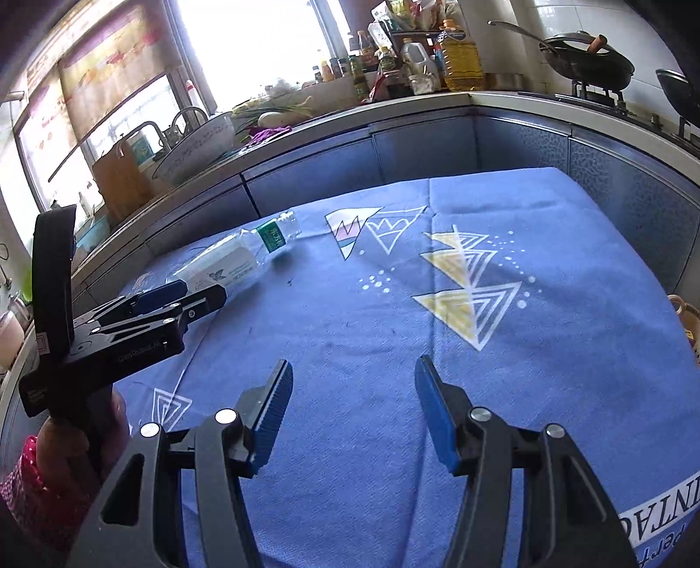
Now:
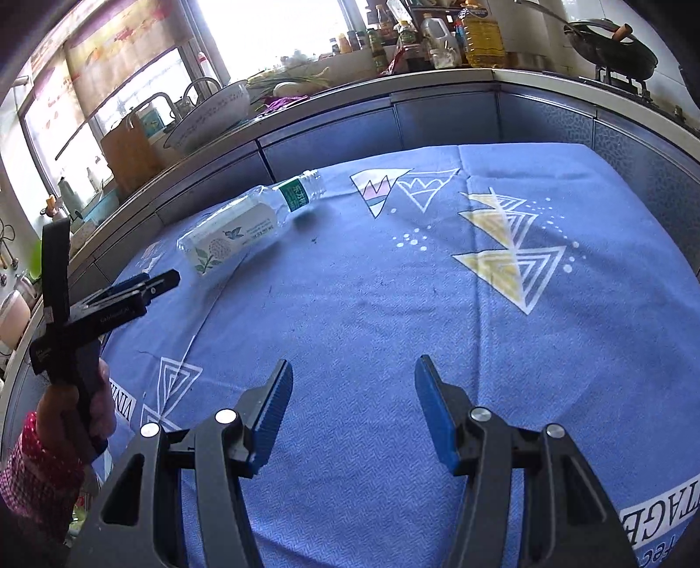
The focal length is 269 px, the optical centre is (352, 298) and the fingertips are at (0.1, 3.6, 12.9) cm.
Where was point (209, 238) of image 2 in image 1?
[195, 278]
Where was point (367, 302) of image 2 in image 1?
[333, 343]
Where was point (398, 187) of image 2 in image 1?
[367, 228]
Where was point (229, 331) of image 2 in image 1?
[214, 368]
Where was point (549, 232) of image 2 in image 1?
[505, 268]
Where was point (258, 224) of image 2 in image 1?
[239, 266]
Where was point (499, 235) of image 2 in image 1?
[457, 275]
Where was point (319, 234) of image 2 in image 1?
[295, 275]
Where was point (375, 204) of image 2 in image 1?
[346, 245]
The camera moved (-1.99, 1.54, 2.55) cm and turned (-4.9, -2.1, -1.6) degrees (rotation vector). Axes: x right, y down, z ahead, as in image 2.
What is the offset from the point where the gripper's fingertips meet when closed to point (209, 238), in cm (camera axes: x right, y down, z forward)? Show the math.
Match in image 1: (195, 278)
Lens distortion: too large to triangulate
Depth by eye ~ 27.5 cm
Right of the camera ~ -16.6 cm
Down from the camera ~ -7.0 cm
From the fingertips = (right, down, depth) - fingertips = (-16.6, -7.0, 27.5) - (0.1, 3.6, 12.9) = (-16.7, -10.6, 14.6) cm
Between the fingers? no
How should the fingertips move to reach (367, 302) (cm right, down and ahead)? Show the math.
Match in image 1: (333, 343)
Lens distortion: small
Without the rotation = (333, 343) rotated by (4.9, 2.1, 1.6) degrees = (342, 319)
Shift in x = 342 - 367 = -25 px
Pixels from centre = 342 - 352 = -10 px
Depth = (focal length * move right - pixels from centre * move ahead) / shift = (269 * (-1.99) - (-10) * 2.55) / (-25) = (-535.31 - (-25.5)) / (-25) = -509.81 / (-25) = 20.4 cm
Right of the camera = (x - centre x) * depth / focal length = (367 - 352) * 20.4 / 269 = 1.1 cm
Down from the camera = (y - centre y) * depth / focal length = (302 - 298) * 20.4 / 269 = 0.3 cm
From the fingertips = (right, down, depth) - fingertips = (1.1, 0.3, 20.4) - (0.1, 3.6, 12.9) = (1.0, -3.3, 7.5) cm
Between the fingers? no
